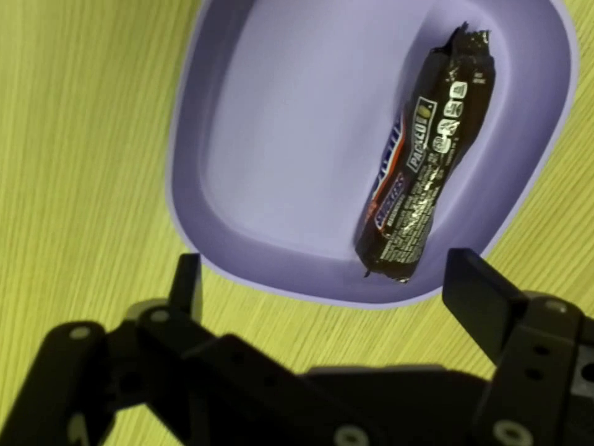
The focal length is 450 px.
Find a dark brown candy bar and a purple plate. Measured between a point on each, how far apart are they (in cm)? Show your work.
Dark brown candy bar: at (442, 115), depth: about 21.0 cm
Purple plate: at (299, 75), depth: about 23.3 cm
Gap across the image: about 6.8 cm
Depth gap = 23.3 - 21.0 = 2.3 cm
Distance = sqrt(gap across the image^2 + depth gap^2) = sqrt(6.8^2 + 2.3^2) = 7.2 cm
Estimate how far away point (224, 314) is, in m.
0.30
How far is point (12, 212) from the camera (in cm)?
26.3
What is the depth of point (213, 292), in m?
0.29
